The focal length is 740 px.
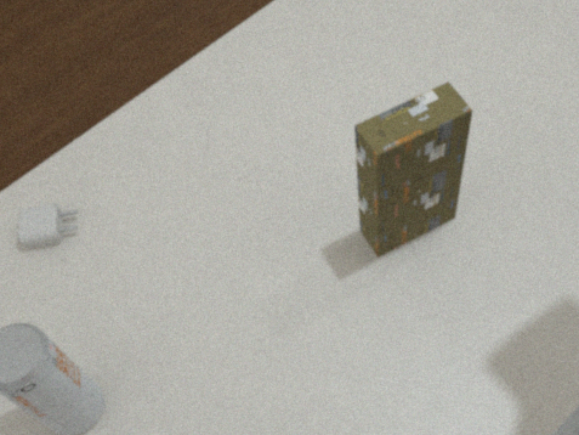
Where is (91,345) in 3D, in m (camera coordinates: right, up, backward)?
(-0.185, -0.121, -0.708)

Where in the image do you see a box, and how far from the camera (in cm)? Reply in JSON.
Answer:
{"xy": [410, 167], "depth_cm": 61.9}

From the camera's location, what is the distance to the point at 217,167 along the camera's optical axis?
803 mm

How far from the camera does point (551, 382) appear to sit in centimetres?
63.7

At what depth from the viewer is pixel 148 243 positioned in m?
0.761

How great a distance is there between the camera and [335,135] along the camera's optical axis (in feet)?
2.655

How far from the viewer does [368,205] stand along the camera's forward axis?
67.1cm

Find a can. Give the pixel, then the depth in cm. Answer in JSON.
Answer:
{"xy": [40, 379], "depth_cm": 56.3}

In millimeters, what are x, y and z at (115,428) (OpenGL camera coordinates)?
(-153, -187, -663)

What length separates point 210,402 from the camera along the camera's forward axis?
665mm

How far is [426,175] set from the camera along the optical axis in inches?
25.32

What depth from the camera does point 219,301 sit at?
28.25 inches
